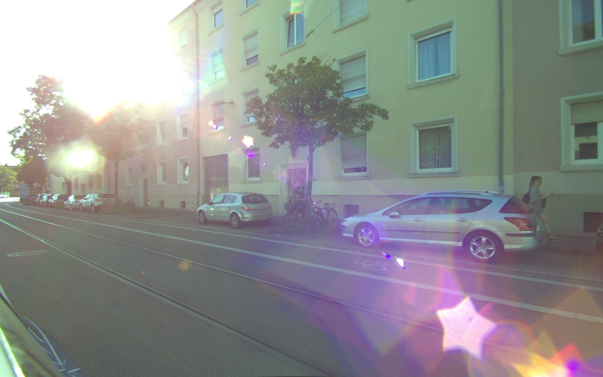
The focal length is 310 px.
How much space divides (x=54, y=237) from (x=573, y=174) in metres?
16.2

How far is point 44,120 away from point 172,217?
2069 centimetres

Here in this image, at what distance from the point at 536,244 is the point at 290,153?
11.0 meters

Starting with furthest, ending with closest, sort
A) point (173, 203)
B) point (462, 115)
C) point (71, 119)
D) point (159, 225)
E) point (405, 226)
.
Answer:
point (71, 119)
point (173, 203)
point (159, 225)
point (462, 115)
point (405, 226)

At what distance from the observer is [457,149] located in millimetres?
10386

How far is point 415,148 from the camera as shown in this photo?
37.6 feet

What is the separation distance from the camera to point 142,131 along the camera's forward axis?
27616mm

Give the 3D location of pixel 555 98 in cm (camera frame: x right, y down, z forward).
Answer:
(720, -241, 871)

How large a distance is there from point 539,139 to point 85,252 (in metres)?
12.9

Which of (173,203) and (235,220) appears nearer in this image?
(235,220)

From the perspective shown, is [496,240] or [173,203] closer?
[496,240]

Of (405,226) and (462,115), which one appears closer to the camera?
(405,226)

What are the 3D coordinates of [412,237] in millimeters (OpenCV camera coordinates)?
(2784, 1165, 7523)

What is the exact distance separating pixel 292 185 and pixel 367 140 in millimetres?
4736

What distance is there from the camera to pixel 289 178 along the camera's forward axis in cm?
1595

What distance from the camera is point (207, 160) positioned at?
20.9 meters

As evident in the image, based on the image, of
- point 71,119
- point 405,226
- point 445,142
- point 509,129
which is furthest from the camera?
point 71,119

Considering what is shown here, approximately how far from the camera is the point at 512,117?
9.38 m

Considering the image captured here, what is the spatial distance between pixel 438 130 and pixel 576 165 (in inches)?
161

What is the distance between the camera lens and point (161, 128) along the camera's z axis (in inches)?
997

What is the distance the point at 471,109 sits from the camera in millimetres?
10113

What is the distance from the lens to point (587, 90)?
27.2 ft

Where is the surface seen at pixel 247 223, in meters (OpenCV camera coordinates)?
(-1.95, 1.39, 12.53)
